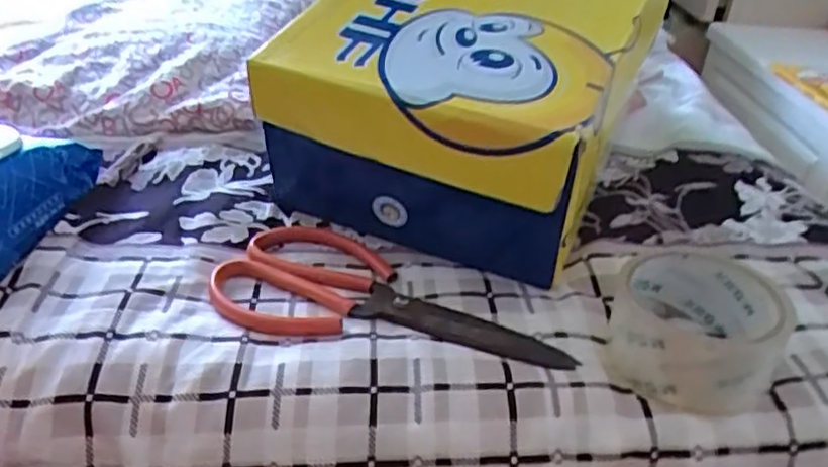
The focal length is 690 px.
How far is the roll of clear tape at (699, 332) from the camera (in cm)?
39.3
